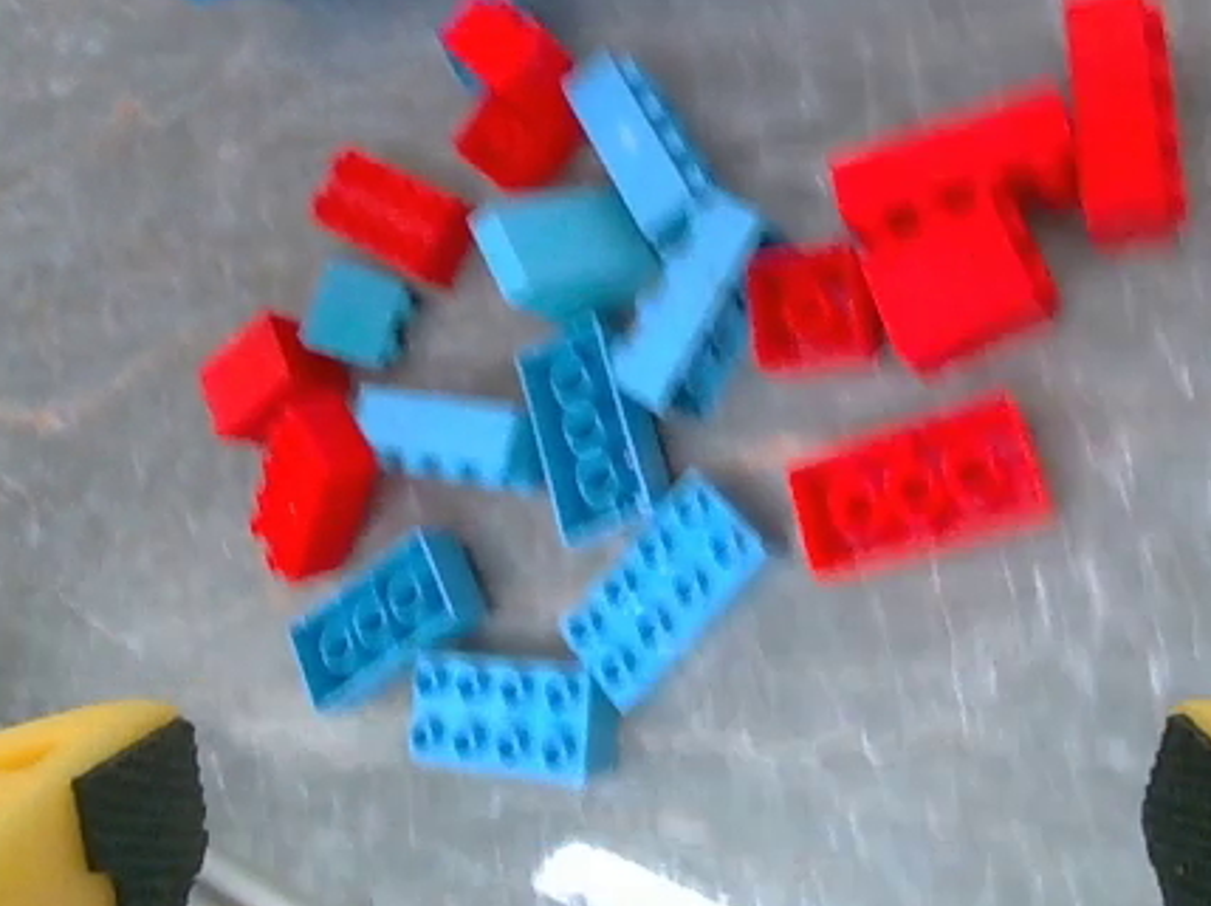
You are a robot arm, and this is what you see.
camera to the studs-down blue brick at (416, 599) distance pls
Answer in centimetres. That's 35.7 cm.
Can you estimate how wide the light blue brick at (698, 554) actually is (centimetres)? I'd put it at 3.2 cm.
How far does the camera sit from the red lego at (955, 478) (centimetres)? Somewhere near 28.4 cm.
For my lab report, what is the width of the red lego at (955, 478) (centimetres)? Probably around 3.3 cm.
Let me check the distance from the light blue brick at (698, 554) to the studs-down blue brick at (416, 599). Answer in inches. approx 4.1 in
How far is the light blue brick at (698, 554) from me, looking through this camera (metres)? It's about 0.314 m away.
